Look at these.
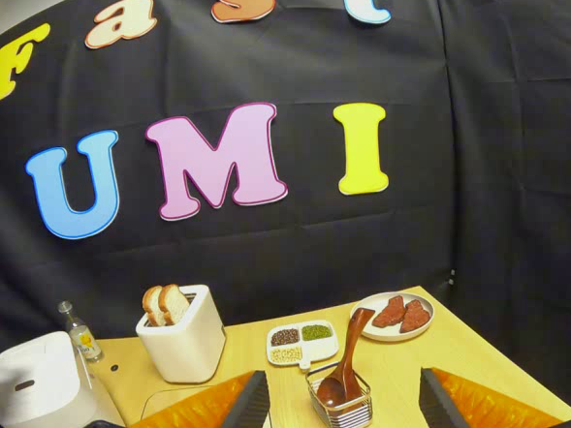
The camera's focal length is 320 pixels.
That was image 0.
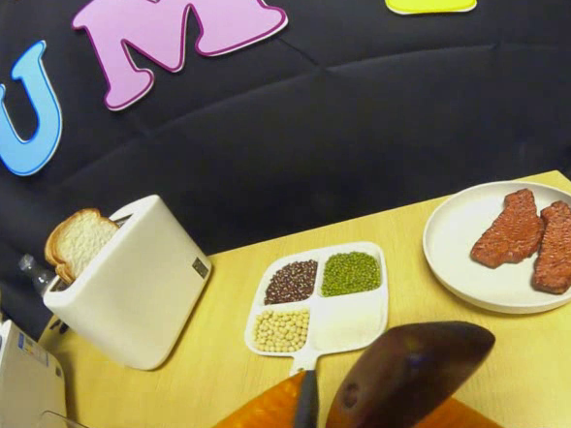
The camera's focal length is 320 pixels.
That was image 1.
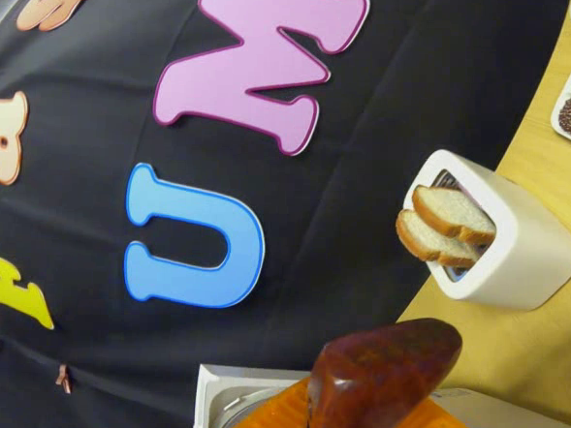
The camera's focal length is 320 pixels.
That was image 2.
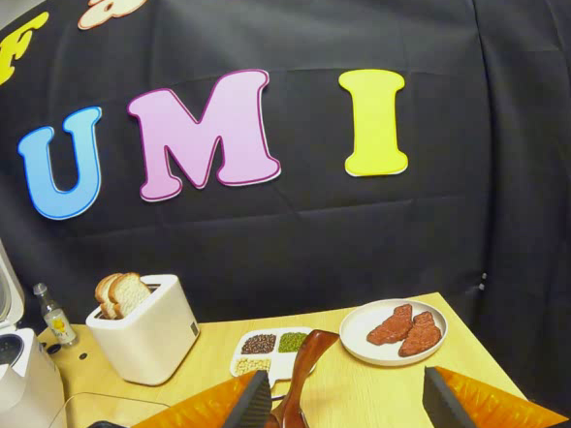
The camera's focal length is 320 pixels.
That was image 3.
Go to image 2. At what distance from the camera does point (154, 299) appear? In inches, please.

The camera sees point (154, 299) at a depth of 24.9 in.

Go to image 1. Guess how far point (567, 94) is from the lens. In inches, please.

The range from the camera to point (567, 94) is 15.0 in.

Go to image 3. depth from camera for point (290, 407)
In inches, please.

The camera depth at point (290, 407) is 10.6 in.

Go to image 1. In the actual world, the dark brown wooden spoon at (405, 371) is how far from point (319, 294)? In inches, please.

The distance separating the dark brown wooden spoon at (405, 371) and point (319, 294) is roughly 11.0 in.

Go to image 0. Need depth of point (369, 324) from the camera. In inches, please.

The distance from the camera to point (369, 324) is 26.0 in.

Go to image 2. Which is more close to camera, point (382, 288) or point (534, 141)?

In the depth comparison of point (382, 288) and point (534, 141), the closer one is point (534, 141).

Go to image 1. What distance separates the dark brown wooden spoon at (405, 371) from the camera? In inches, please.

Along the camera's viewing axis, the dark brown wooden spoon at (405, 371) is 2.0 in out.

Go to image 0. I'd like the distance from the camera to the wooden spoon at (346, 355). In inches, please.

From where the picture was taken, the wooden spoon at (346, 355) is about 16.2 in away.

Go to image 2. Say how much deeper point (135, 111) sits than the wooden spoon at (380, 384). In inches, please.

The difference in camera distance, point (135, 111) minus the wooden spoon at (380, 384), is 17.5 in.

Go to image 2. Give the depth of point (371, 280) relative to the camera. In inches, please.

Seen from the camera, point (371, 280) lies at a depth of 25.4 in.

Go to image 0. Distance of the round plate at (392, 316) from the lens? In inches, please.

The range from the camera to the round plate at (392, 316) is 26.0 in.

